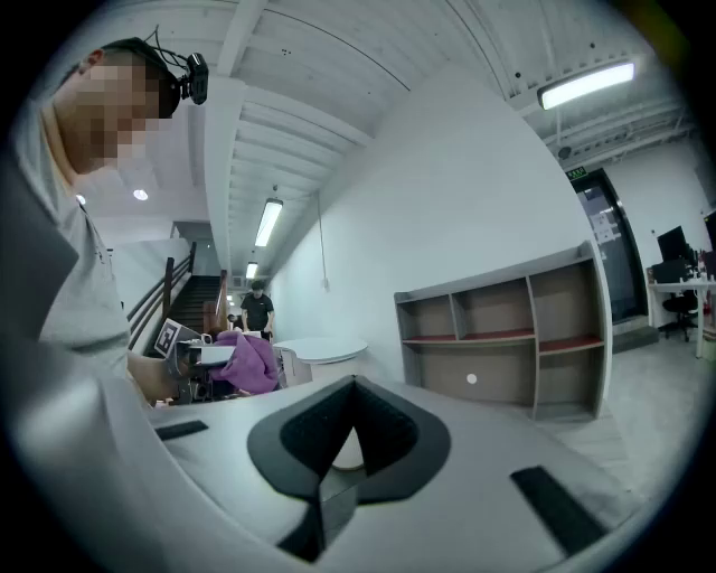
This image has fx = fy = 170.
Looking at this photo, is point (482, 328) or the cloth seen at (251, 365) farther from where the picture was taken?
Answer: Point (482, 328).
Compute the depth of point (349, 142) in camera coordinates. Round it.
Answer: ~139 centimetres.
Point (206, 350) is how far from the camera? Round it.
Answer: ~21 centimetres.
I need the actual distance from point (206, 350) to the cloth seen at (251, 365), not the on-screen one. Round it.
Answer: ~9 centimetres.
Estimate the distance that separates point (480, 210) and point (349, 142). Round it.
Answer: ~145 centimetres.
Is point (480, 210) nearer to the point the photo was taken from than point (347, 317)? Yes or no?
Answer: Yes.
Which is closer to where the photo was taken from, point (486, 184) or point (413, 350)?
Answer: Point (486, 184).
